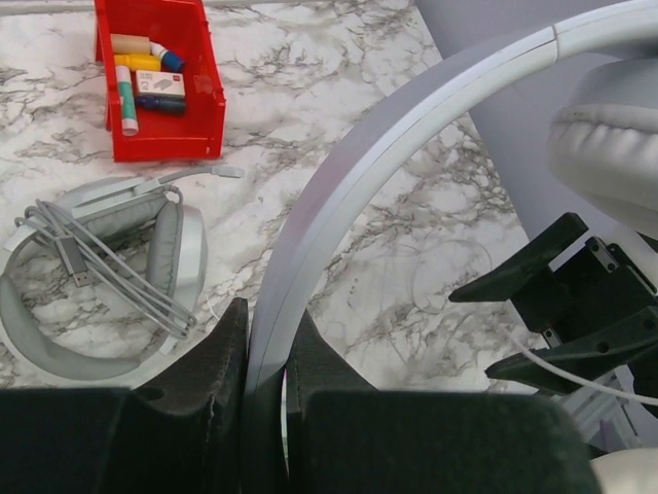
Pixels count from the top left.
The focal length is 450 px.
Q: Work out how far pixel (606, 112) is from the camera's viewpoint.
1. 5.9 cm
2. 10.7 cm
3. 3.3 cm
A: 2.
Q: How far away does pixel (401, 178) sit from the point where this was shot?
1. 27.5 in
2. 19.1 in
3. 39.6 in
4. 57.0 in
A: 1.
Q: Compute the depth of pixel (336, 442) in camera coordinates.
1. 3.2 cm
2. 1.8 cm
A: 1.
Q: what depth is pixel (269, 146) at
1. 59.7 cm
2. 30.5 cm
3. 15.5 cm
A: 1.
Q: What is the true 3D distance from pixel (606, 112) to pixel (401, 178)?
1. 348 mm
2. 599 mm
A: 2.
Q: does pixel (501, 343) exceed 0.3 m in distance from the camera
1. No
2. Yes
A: 2.
